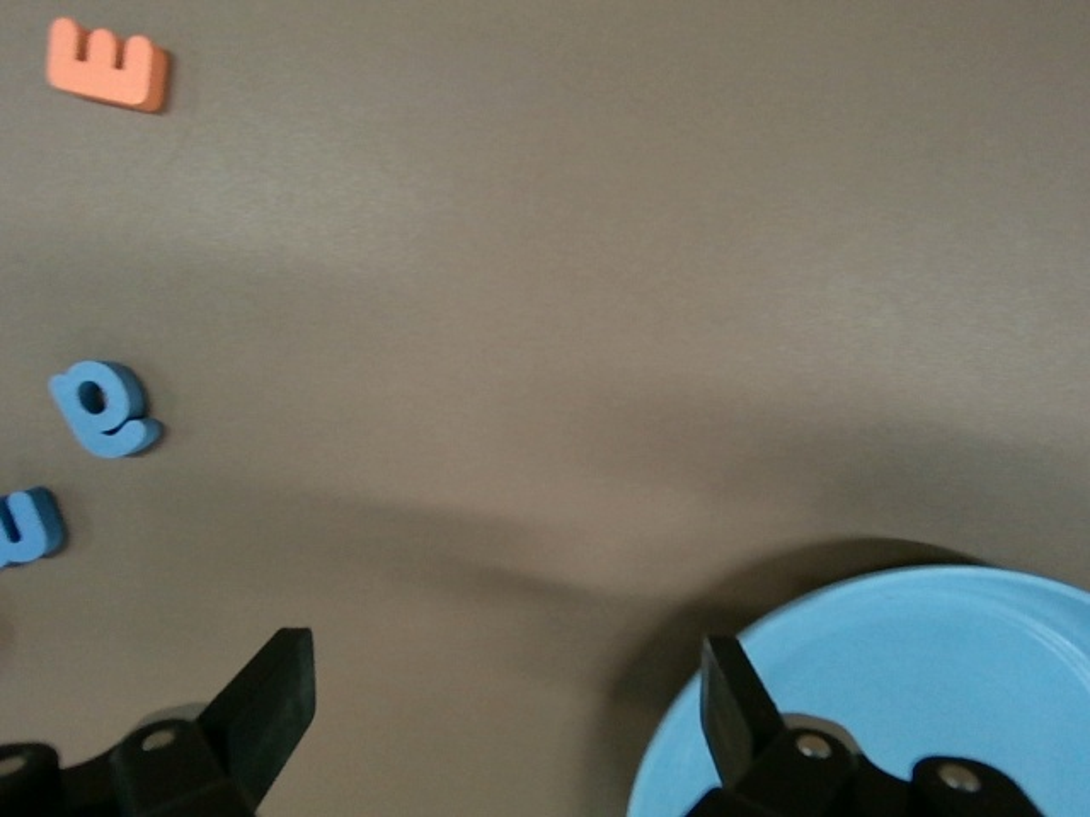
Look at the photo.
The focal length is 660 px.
If this image were split down the middle into two tiles, which tile would lack the blue letter, right or left?
right

If this image were projected onto a see-through screen, is the blue letter on the left or right for viewers behind the screen?
right

If you counted objects on each side of the photo's vertical midline, which side's count, right or left, would include the round blue plate at (901, 679)?
right

